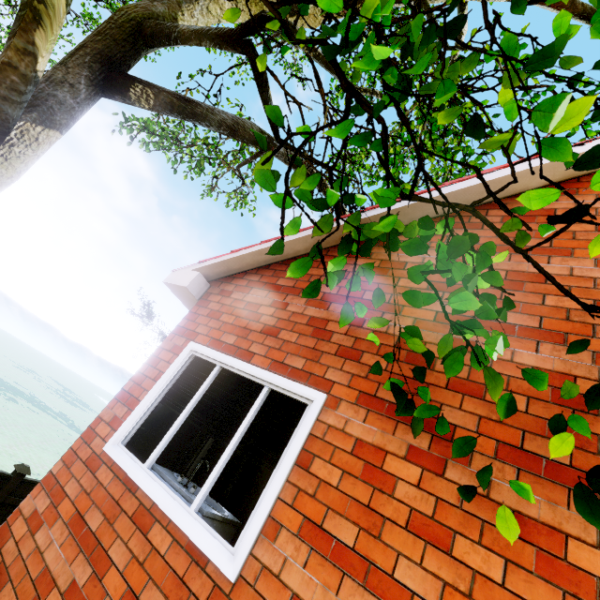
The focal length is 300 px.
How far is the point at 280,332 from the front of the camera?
3.38 meters

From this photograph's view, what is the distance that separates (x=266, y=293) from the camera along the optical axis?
393cm

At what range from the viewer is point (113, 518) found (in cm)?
259

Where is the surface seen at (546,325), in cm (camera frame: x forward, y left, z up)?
(240, -197, -21)

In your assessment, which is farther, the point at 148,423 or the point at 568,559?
the point at 148,423

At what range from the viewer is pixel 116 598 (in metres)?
2.17

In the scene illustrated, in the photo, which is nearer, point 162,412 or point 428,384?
point 428,384

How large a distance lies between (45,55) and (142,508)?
446 cm

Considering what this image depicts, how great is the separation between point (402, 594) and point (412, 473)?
62 cm

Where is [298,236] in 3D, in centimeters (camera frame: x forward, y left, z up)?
(403, 2, 85)

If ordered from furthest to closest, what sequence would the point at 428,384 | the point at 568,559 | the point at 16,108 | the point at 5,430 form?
the point at 5,430 → the point at 16,108 → the point at 428,384 → the point at 568,559

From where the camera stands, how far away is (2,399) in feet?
68.6

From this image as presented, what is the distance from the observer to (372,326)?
1974 mm

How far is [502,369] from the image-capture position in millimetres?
2295

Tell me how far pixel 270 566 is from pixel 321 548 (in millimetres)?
363

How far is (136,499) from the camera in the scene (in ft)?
8.65

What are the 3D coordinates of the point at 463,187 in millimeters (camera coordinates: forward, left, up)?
(3498, -1908, 1317)

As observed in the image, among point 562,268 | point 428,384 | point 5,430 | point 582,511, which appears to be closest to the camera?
point 582,511

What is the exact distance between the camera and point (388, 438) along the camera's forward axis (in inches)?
88.7

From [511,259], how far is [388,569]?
279 centimetres

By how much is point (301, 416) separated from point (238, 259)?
96.1 inches

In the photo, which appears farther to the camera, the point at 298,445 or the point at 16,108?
the point at 16,108

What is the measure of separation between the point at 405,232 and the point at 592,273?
1982mm
